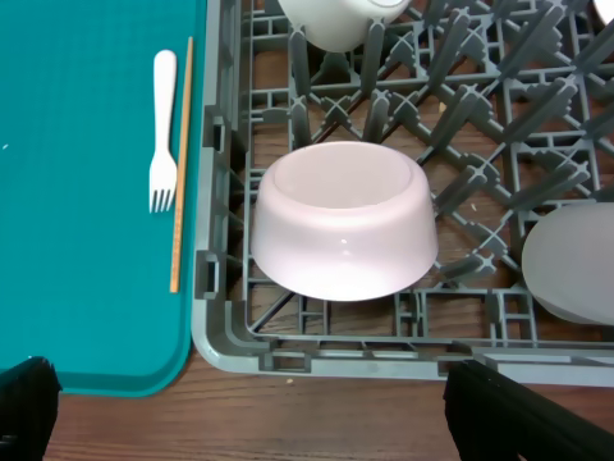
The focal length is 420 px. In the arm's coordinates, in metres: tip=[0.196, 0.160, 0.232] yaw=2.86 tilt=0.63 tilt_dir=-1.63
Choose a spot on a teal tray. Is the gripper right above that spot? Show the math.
Teal tray: at (31, 275)
Where the gripper would land: (300, 329)
Offset right in the picture ~ -0.247 m
Offset up in the picture ~ 0.043 m
Picture right, in the arm's axes = (cos(yaw), sin(yaw)) = (cos(2.86), sin(2.86)) = (-0.961, 0.278)
Picture up, in the arm's axes = (-sin(yaw), cos(yaw)) = (-0.278, -0.961)
Move = offset right * picture right + offset up * picture up = -0.247 * (-0.961, 0.278) + 0.043 * (-0.278, -0.961) = (0.225, -0.110) m
Goal = tip + move = (0.196, 0.160) + (0.225, -0.110) = (0.421, 0.050) m
Distance to move = sqrt(0.225**2 + (-0.110)**2) = 0.250 m
Lined up (within 0.02 m)? 0.250 >= 0.02, so no
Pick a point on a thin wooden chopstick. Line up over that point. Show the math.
Thin wooden chopstick: at (187, 74)
Where the gripper would land: (300, 329)
Offset right in the picture ~ -0.101 m
Offset up in the picture ~ 0.227 m
Picture right, in the arm's axes = (cos(yaw), sin(yaw)) = (cos(2.86), sin(2.86)) = (-0.961, 0.278)
Picture up, in the arm's axes = (-sin(yaw), cos(yaw)) = (-0.278, -0.961)
Move = offset right * picture right + offset up * picture up = -0.101 * (-0.961, 0.278) + 0.227 * (-0.278, -0.961) = (0.034, -0.246) m
Goal = tip + move = (0.196, 0.160) + (0.034, -0.246) = (0.230, -0.086) m
Distance to move = sqrt(0.034**2 + (-0.246)**2) = 0.248 m
Lined up to begin with (within 0.02 m)? 0.248 >= 0.02, so no
